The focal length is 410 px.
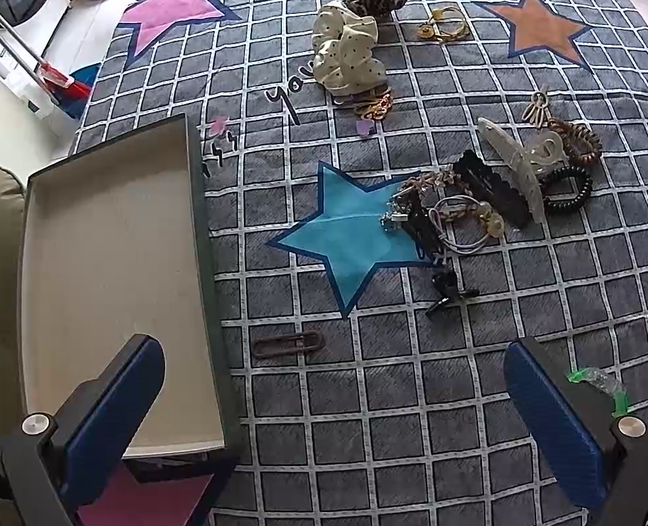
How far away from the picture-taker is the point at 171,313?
325 mm

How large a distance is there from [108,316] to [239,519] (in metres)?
0.21

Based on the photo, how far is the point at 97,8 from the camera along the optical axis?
1.38m

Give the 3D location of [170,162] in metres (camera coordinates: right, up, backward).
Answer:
(-0.151, 0.096, -0.370)

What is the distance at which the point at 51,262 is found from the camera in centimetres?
35.7

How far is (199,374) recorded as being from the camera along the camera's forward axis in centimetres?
30.8

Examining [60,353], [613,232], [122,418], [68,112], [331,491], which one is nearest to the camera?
[122,418]

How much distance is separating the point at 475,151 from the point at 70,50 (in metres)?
1.75

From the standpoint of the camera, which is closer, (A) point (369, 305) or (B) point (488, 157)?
(A) point (369, 305)

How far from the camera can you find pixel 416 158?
1.120 feet

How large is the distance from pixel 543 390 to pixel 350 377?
22.1 cm

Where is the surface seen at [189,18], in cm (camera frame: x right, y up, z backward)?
(-18.2, 31.8, -44.6)

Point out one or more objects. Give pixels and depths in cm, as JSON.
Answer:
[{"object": "open tray", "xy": [117, 286], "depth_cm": 33.9}, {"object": "brown hair clip", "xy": [288, 343], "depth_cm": 31.0}]

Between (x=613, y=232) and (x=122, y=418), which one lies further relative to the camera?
(x=613, y=232)

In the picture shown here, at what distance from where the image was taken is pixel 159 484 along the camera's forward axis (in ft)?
0.94

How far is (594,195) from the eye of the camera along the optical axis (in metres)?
0.31

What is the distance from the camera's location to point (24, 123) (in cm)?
99.4

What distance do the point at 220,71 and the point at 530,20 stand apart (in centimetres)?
37.4
